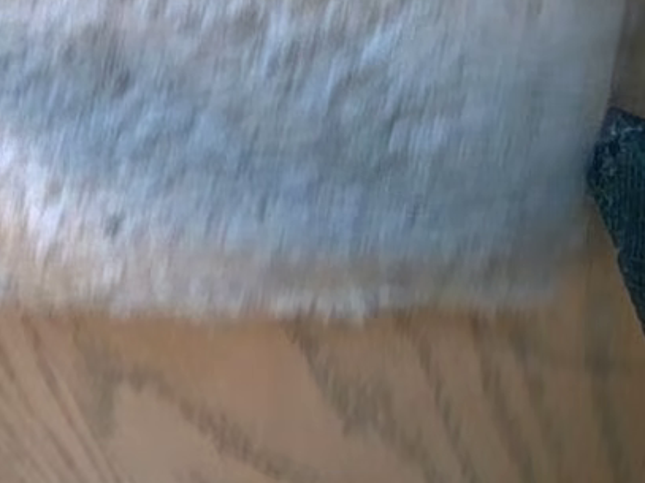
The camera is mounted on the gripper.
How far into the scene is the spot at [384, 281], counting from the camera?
About 19.9 centimetres.
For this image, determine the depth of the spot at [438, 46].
About 15.0 centimetres.
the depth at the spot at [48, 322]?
About 23.1 centimetres.
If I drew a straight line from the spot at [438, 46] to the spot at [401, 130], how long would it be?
About 1.9 centimetres.
